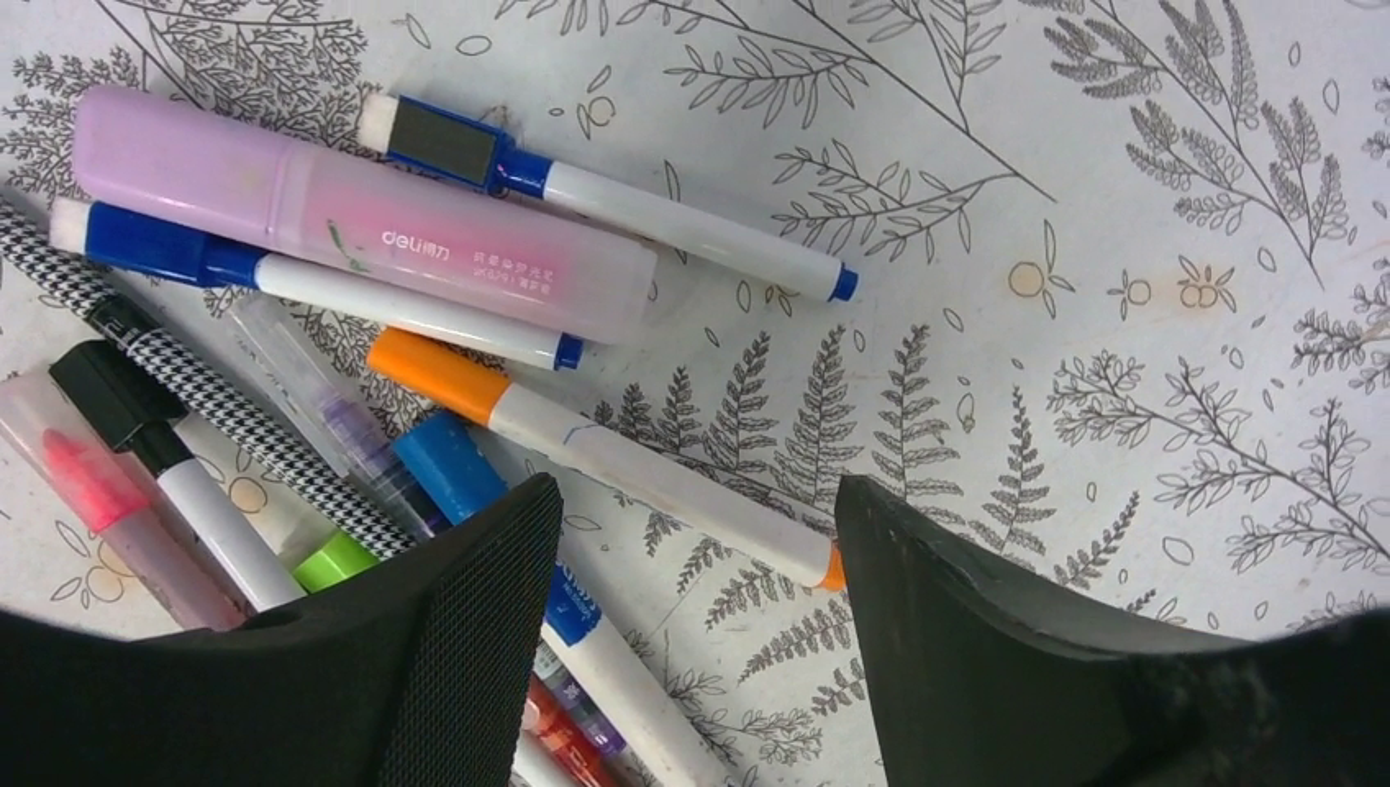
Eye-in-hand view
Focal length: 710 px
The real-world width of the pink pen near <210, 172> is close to 2.2 cm.
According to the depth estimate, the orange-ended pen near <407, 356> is 15.8 cm from the camera.
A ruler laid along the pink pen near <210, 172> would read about 11.6 cm.
